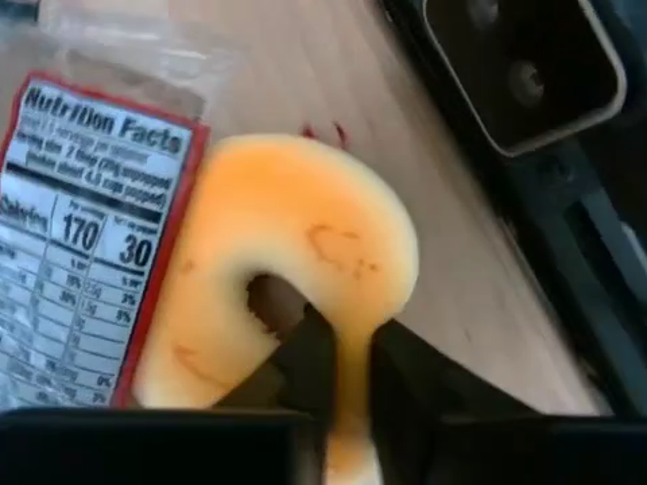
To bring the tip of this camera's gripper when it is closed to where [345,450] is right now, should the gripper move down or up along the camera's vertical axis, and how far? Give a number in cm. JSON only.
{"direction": "down", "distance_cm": 2.3}

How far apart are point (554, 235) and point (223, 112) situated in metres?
0.097

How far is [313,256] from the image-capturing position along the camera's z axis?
92mm

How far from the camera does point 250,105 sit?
0.404ft

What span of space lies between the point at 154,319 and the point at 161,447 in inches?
2.78

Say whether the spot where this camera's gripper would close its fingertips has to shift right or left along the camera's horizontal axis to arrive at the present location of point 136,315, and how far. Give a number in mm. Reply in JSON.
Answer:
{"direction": "left", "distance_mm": 49}

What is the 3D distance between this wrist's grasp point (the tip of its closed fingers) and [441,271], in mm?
35

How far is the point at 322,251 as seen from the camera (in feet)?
0.301

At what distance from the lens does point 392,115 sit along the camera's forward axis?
124 mm

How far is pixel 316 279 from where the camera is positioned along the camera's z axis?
9.2cm

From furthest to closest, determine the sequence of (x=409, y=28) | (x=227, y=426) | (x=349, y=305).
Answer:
(x=409, y=28), (x=349, y=305), (x=227, y=426)

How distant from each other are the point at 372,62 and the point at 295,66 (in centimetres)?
2.2

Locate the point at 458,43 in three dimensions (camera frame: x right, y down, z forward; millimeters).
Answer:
(33, -48, 108)

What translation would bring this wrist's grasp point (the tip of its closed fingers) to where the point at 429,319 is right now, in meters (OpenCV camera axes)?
(0.025, 0.002, 0.016)

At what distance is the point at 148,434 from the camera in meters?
0.034

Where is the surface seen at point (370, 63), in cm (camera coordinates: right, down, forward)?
(1.3, -5.0, 12.4)

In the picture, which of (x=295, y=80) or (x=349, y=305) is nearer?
(x=349, y=305)

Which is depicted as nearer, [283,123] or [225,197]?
[225,197]

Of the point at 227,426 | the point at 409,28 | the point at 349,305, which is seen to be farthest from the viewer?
the point at 409,28

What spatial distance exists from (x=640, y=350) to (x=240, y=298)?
10.9cm

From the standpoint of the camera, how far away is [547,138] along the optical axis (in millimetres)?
105

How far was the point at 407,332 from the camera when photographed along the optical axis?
88 mm

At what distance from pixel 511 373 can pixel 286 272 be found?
76 millimetres

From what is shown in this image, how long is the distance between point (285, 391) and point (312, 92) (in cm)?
8.9

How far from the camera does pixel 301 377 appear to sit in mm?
67

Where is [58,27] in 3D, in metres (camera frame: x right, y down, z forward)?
(-0.075, -0.061, 0.119)

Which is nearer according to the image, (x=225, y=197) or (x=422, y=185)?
(x=225, y=197)
